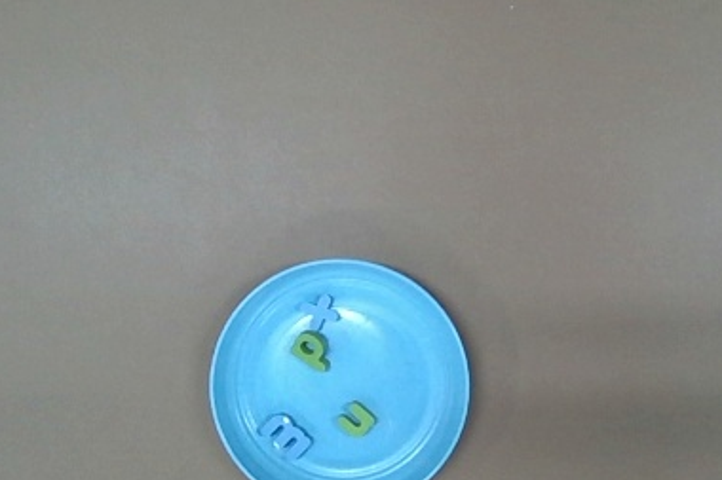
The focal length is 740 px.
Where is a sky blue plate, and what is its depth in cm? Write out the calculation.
Position in the image: (341, 374)
Endpoints: (209, 387), (468, 387)
Size in the image = 468 - 209 = 259 px
Actual size ≈ 19.9 cm
Depth = focal length * actual size / size in the image = 740 * 19.9 / 259 = 56.9 cm
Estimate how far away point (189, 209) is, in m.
0.580
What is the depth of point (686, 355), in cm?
60.0
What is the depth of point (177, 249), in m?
0.581
